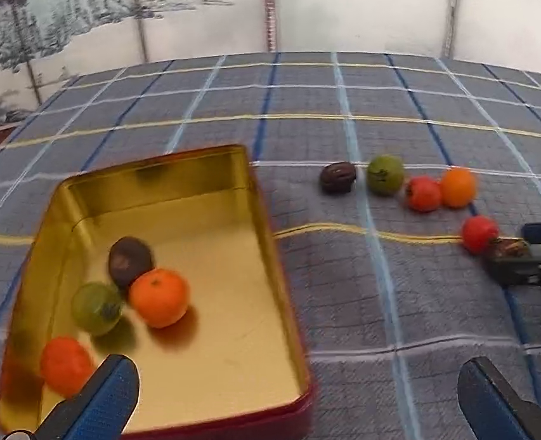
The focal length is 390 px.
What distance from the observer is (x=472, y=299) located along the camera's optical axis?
9.71 inches

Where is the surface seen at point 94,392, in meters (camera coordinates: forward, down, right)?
(0.083, 0.042, -0.044)

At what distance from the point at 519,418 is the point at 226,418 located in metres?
0.127

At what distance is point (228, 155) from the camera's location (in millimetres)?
333

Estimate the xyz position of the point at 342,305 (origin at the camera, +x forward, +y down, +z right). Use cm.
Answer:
(25.5, 5.7, 4.8)

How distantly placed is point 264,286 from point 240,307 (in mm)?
24

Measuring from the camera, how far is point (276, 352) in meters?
0.232

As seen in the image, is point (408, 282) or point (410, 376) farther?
point (408, 282)

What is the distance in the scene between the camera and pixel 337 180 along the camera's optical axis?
337 mm

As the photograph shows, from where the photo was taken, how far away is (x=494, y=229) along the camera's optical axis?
0.271 m

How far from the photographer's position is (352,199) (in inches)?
13.57

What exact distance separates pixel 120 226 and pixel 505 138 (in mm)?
459

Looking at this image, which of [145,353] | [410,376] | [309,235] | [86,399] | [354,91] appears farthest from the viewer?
[354,91]

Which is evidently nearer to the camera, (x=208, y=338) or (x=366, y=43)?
(x=208, y=338)

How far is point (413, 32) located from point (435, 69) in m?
0.399

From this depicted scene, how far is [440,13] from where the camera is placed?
34.62 inches

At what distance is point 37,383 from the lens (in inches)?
8.13

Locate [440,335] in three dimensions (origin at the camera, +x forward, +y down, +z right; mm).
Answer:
(226, 73, 109)

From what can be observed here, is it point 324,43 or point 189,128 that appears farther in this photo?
point 324,43

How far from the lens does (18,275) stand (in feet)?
0.976

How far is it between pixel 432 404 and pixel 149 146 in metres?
0.394

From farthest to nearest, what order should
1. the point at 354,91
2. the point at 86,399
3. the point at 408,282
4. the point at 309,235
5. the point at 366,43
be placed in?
the point at 366,43 > the point at 354,91 > the point at 309,235 > the point at 408,282 > the point at 86,399

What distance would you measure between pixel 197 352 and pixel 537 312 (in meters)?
0.245
